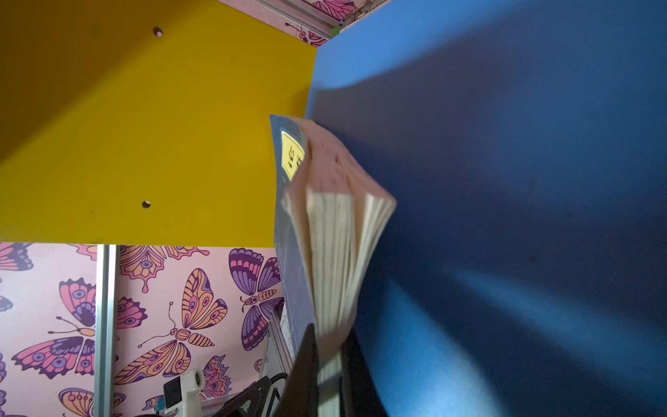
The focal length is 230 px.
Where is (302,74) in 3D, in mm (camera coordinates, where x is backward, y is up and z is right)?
(-229, 117, -24)

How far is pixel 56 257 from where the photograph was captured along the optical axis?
1.527 ft

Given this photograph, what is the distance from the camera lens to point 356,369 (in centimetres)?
6.9

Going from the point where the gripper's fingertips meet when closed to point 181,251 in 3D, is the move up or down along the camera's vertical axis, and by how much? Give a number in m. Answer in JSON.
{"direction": "down", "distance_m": 0.058}

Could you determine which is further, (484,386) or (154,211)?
(154,211)

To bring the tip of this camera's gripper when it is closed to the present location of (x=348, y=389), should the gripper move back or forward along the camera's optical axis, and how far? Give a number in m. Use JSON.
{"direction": "back", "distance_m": 0.031}

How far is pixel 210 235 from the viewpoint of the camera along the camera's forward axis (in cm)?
23.2

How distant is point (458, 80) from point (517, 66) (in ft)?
0.055

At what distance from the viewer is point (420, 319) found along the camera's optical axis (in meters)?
0.101

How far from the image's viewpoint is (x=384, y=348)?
0.383 feet

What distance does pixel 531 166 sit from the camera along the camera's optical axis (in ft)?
0.220

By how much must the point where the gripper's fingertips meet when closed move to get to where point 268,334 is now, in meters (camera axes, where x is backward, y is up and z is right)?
(-0.636, -0.331, -0.183)

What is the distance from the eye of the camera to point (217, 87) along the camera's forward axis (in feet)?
0.663

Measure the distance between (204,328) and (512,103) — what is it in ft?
2.512

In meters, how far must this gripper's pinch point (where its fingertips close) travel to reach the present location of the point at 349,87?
0.147

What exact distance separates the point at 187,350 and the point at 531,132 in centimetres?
81.2

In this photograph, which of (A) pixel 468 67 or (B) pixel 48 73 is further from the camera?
(B) pixel 48 73

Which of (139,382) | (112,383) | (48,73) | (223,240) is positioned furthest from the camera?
(139,382)

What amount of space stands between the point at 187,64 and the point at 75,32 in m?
0.066

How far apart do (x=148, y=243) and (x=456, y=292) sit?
24.3 cm

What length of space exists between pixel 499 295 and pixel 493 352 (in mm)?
18

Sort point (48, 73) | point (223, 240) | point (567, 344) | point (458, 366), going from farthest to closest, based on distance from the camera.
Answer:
point (223, 240) → point (48, 73) → point (458, 366) → point (567, 344)

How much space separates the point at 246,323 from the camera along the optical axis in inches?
27.04

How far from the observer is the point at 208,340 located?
0.649 m

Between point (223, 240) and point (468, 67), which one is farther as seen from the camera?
point (223, 240)

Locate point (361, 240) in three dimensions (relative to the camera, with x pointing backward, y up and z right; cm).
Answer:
(-7.6, -1.2, 1.1)

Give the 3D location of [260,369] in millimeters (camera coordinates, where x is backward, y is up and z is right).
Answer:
(-751, -499, -213)
